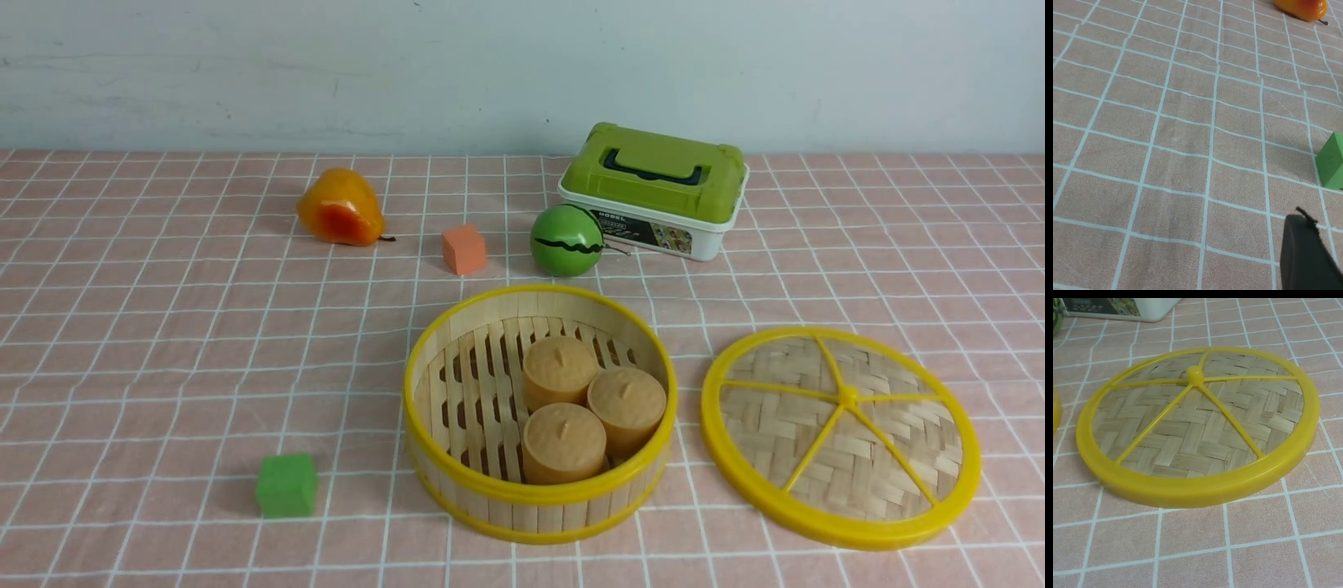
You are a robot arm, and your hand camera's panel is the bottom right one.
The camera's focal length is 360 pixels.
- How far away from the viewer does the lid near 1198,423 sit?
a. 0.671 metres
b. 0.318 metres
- b
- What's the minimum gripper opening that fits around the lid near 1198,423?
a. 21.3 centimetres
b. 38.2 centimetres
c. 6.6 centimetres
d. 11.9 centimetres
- a
